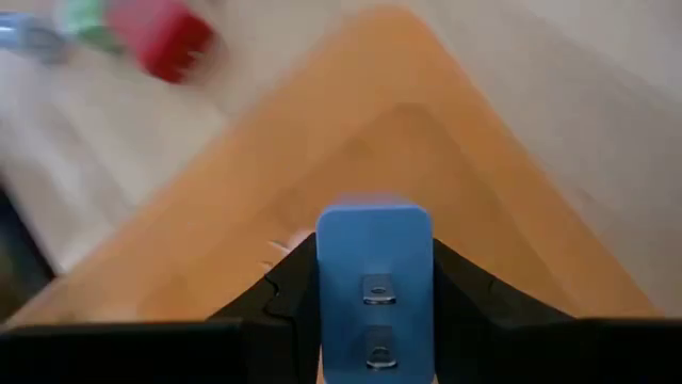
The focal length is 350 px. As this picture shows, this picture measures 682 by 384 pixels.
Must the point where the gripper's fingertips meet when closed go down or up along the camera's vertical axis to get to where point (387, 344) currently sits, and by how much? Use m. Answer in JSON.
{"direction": "down", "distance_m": 0.018}

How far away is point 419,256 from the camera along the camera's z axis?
0.267 ft

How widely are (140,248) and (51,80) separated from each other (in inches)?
6.68

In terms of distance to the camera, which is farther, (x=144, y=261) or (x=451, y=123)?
(x=144, y=261)

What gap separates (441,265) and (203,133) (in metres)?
0.187

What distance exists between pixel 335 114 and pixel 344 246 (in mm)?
119

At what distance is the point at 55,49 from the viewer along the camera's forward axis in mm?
279

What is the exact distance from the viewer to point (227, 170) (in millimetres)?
213

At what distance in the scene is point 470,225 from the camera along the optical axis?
0.528ft

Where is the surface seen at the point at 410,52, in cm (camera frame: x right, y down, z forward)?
(3.6, -6.9, 17.5)

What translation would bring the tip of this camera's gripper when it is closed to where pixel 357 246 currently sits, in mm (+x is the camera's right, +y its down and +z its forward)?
(-6, -5, -27)

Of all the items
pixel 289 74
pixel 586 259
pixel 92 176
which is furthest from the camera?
pixel 92 176

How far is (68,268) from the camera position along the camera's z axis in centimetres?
26.5

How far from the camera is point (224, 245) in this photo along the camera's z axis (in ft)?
0.694

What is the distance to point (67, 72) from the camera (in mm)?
276

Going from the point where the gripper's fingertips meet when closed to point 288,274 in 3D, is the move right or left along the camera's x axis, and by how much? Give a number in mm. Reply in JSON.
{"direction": "left", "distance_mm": 22}

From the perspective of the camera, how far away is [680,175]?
0.134 metres

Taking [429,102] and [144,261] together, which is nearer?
[429,102]

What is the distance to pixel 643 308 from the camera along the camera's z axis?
136 millimetres

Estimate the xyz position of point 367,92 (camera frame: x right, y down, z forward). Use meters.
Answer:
(0.015, -0.051, 0.183)

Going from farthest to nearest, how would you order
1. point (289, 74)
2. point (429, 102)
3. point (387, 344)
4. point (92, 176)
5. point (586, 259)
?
1. point (92, 176)
2. point (289, 74)
3. point (429, 102)
4. point (586, 259)
5. point (387, 344)

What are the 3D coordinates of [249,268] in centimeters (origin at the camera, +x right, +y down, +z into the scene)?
(-5.3, 4.6, 20.4)

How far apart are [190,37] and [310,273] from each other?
0.639 ft

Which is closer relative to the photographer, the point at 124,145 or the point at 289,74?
the point at 289,74

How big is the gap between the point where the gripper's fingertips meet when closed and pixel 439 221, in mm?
68

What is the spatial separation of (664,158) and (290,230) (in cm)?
17.1

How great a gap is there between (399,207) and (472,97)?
10.6 cm
